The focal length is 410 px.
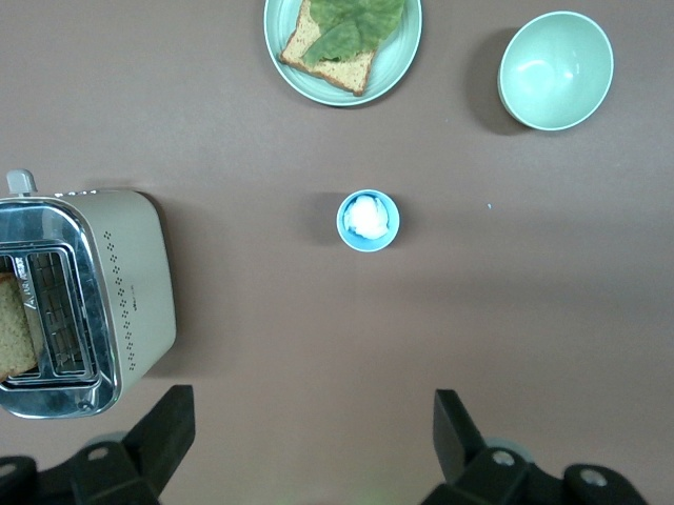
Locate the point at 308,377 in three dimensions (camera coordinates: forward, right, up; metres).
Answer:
(0.642, -0.051, -0.189)

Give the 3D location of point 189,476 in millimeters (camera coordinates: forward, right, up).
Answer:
(685, -256, -371)

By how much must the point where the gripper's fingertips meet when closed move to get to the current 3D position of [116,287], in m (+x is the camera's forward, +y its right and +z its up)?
(0.292, -0.242, 0.028)

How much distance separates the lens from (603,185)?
570mm

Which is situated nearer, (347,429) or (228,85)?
(228,85)

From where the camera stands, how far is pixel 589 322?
2.006 ft

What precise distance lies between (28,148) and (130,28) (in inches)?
8.87

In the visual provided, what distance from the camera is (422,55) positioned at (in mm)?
541

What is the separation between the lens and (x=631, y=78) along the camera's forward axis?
1.771ft

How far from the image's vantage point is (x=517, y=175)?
1.869ft

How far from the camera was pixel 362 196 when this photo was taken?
547mm

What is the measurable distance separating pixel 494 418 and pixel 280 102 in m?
0.580

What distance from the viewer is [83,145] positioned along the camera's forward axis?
0.576m

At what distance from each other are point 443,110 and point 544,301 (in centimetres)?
31.7

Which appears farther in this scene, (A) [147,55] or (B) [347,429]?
(B) [347,429]

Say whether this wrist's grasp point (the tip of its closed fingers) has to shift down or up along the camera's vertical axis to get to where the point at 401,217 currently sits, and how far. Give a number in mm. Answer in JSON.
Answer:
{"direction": "up", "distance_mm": 119}

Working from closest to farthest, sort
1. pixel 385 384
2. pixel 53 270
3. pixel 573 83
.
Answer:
pixel 53 270 < pixel 573 83 < pixel 385 384

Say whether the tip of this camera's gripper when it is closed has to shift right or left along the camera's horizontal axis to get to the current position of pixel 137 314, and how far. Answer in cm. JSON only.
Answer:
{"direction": "left", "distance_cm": 23.9}

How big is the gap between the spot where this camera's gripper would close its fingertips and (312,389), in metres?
0.505

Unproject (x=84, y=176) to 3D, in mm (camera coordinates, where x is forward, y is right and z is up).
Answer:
(585, -369, 117)

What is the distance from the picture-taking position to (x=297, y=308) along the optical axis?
61.9 centimetres

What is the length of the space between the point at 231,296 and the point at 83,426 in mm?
346

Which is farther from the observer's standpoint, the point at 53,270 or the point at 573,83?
the point at 573,83

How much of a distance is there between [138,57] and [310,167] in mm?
275

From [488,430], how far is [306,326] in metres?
0.339

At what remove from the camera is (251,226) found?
1.952 feet

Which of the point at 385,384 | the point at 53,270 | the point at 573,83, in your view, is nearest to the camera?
the point at 53,270
